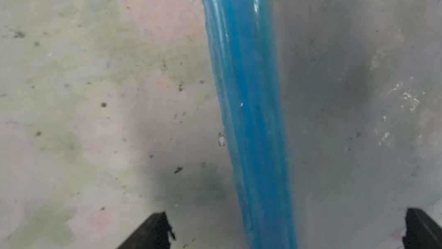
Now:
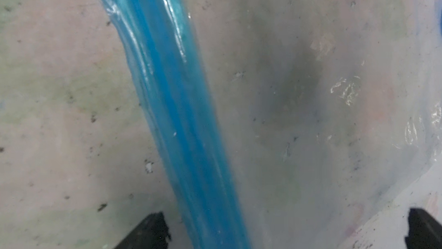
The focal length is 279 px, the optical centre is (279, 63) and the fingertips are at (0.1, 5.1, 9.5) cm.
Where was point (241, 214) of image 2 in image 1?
[292, 196]
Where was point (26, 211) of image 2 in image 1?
[118, 162]
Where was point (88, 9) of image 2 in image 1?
out of view
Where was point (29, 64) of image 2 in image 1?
[133, 30]
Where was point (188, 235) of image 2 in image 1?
[240, 205]
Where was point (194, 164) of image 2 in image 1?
[255, 137]
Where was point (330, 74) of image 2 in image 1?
[404, 73]
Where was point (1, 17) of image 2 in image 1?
out of view
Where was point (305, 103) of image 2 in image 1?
[373, 100]
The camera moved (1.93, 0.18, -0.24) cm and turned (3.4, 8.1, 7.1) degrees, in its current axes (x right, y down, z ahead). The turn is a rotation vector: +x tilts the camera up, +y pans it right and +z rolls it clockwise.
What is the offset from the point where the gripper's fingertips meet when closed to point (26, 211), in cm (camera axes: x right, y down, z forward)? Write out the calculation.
Same point in image 1: (118, 162)
Lens distortion: small
Corrected for the turn = (118, 162) rotated by (-3.4, -8.1, -7.1) degrees = (72, 216)
Disparity in x = 72 - 26 = 46 px
Pixels from centre = 72 - 279 = -207 px
Depth = (focal length · move right - pixels from centre · move ahead) / disparity = (279 · 1.93 - (-207) · (-0.24)) / 46 = (538.47 - 49.68) / 46 = 488.79 / 46 = 10.6 cm
Right of the camera ≈ -9.7 cm
Down from the camera ≈ 5.2 cm
Offset = (right, down, depth) - fingertips = (-9.7, 5.2, 10.6) - (0.1, 5.1, 9.5) = (-9.8, 0.1, 1.1) cm
If I closed now, would that point be between the fingertips? no
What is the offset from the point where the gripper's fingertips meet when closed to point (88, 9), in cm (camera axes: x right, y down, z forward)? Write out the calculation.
Same point in image 1: out of view, so can't triangulate
Estimated depth ≈ 10.7 cm
Right of the camera = (x - centre x) · depth / focal length = (88 - 279) · 10.7 / 279 = -7.3 cm
Down from the camera = (y - centre y) · depth / focal length = (9 - 63) · 10.7 / 279 = -2.1 cm
Offset = (right, down, depth) - fingertips = (-7.3, -2.1, 10.7) - (0.1, 5.1, 9.5) = (-7.4, -7.2, 1.2) cm
If I closed now, would that point be between the fingertips? no
